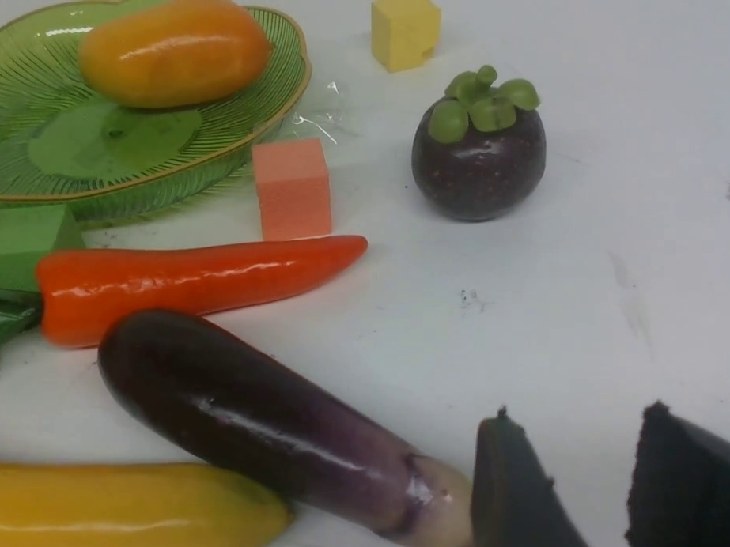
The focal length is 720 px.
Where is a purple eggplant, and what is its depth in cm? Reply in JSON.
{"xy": [253, 419], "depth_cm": 23.5}
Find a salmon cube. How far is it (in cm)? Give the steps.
Position in the image: (293, 190)
Edges: (257, 194), (329, 185)
Span in pixels = √((329 - 257)² + (194 - 185)²) = 73 px
Physical span ≈ 3.4 cm
Depth = focal length × physical span / span in pixels = 720 × 3.4 / 73 = 33.5 cm
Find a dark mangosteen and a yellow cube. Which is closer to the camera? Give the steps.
Dark mangosteen: pixel (480, 166), depth ≈ 32.7 cm
Yellow cube: pixel (405, 33), depth ≈ 46.5 cm
Compare the depths: 32.7 < 46.5
Closer: dark mangosteen
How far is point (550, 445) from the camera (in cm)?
26.2
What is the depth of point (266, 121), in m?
0.417
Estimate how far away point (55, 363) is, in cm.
31.3
